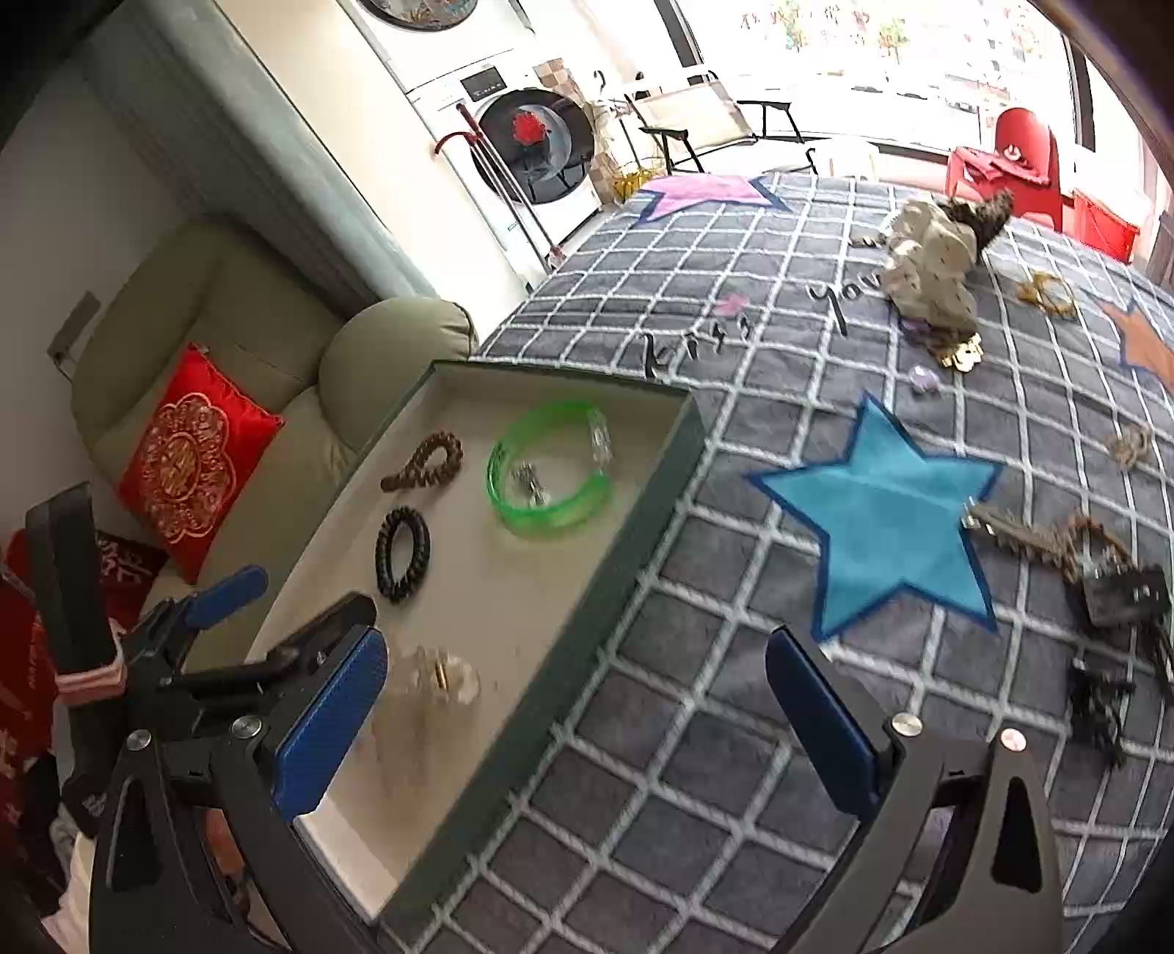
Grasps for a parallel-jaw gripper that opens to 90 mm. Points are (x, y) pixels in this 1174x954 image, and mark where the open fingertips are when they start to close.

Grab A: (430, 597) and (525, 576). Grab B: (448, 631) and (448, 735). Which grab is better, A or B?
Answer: B

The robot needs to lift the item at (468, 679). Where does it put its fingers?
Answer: [[448, 724], [456, 638]]

